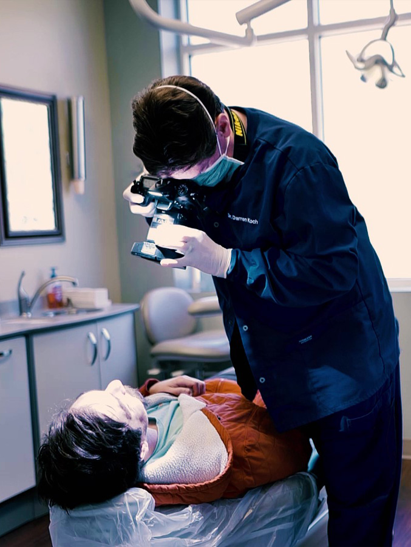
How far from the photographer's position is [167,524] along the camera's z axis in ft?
4.71

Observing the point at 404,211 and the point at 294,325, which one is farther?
the point at 404,211

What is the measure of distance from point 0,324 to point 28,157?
2.95 ft

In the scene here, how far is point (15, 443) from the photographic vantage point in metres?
2.53

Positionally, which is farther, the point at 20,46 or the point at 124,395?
the point at 20,46

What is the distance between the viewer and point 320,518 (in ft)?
5.63

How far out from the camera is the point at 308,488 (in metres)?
1.63

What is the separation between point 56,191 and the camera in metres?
3.39

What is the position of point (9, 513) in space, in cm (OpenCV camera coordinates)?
(-80, 98, 259)

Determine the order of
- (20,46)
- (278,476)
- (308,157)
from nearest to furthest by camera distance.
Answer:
(308,157) < (278,476) < (20,46)

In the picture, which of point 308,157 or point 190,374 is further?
point 190,374

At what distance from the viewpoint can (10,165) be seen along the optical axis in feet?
10.1

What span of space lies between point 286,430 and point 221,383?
0.57m

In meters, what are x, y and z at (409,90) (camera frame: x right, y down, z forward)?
(1.07, -0.96, 3.32)

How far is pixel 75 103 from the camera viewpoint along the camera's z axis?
11.3 feet

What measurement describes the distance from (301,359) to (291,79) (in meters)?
2.51

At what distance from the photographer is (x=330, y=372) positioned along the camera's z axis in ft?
4.83

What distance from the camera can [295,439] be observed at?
169 centimetres

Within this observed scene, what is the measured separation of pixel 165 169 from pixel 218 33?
2.78ft

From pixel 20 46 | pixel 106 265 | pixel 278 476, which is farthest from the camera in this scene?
pixel 106 265

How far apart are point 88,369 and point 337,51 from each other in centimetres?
215

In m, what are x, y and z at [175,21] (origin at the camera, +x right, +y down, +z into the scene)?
(-0.09, -0.79, 1.98)

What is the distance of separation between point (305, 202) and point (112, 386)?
716 mm
